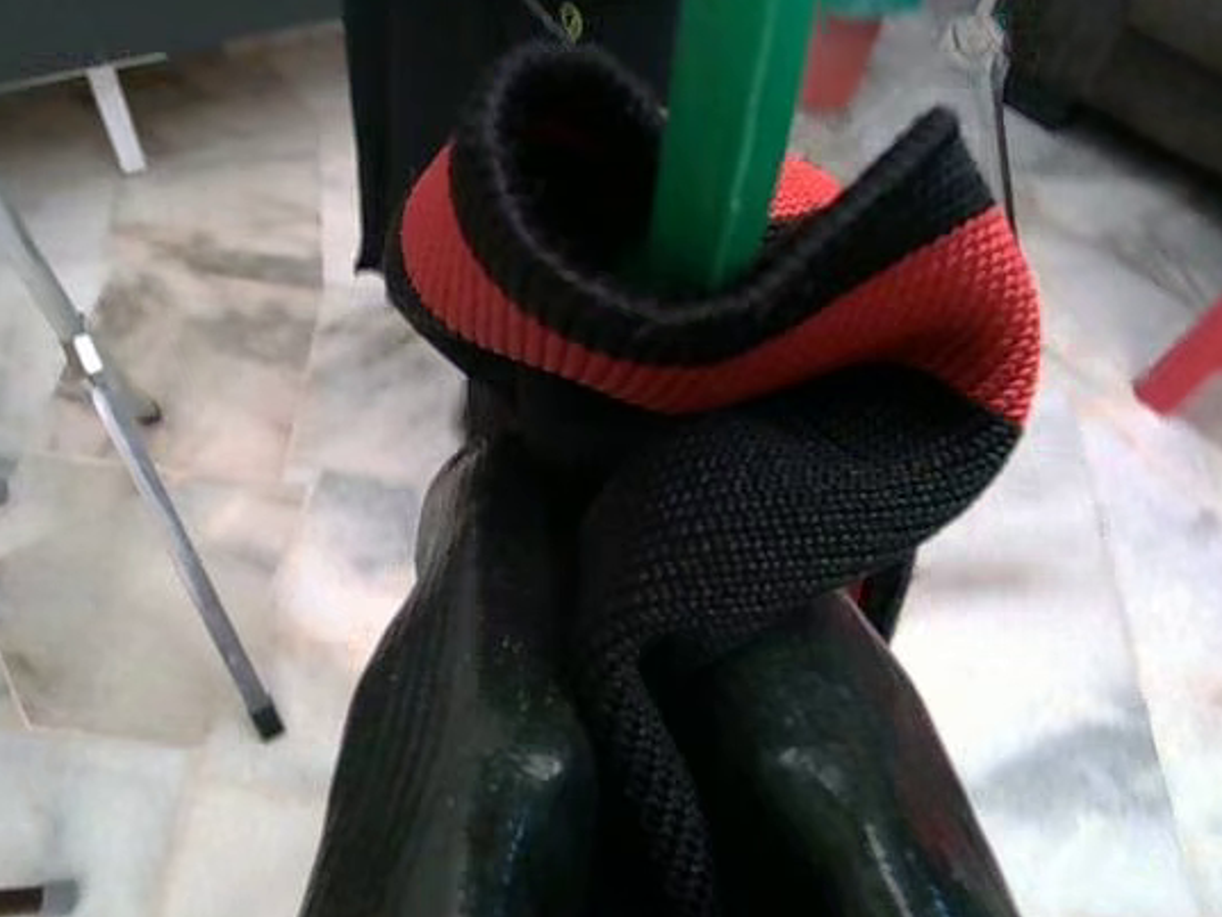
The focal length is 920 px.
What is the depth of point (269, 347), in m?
1.16
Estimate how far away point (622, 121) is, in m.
0.06
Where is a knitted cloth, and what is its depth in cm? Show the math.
Position in the image: (765, 438)
Edges: (581, 523), (1036, 356)
Size in pixels = √((1036 − 581)² + (523 − 356)²) = 485 px
Actual size ≈ 3.2 cm
Depth = focal length × actual size / size in pixels = 920 × 3.2 / 485 = 6.1 cm
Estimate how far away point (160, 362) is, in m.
1.14
